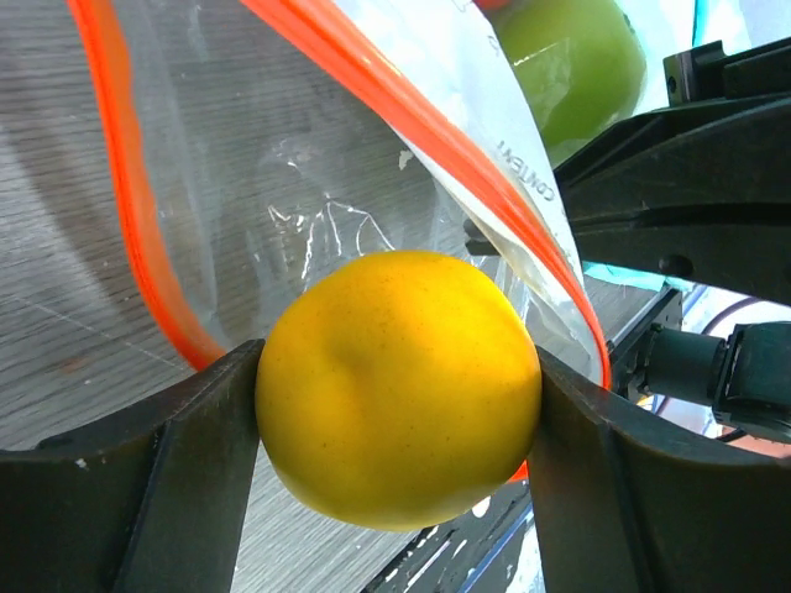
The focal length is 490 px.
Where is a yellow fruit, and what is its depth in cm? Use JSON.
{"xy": [396, 352], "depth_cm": 10.7}
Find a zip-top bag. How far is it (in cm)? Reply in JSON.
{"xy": [309, 161], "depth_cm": 18.0}
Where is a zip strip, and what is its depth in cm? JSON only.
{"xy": [427, 124], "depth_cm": 9.6}
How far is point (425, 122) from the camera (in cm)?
9.6
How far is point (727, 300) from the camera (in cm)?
69.4
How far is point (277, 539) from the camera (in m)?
0.194
